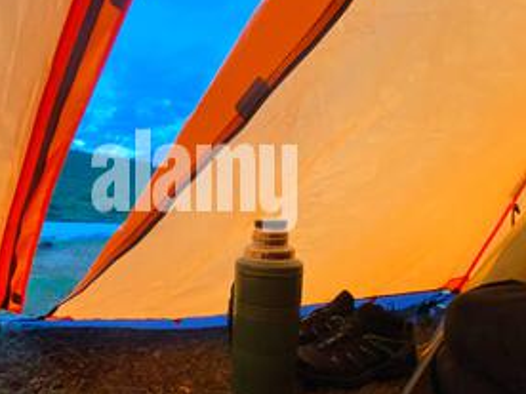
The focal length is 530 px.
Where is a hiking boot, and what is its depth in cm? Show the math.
Pixel: (361, 351)
Endpoints: (300, 370), (410, 335)
Apparent size = √((410 - 300)² + (370 - 335)²) = 115 px
Real size ≈ 22.6 cm
Depth = focal length · real size / apparent size = 530 · 22.6 / 115 = 104.2 cm
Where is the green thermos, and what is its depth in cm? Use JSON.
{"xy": [265, 322], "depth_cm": 81.4}
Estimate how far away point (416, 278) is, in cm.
143.5
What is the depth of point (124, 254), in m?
1.14
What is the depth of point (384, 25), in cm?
100.0
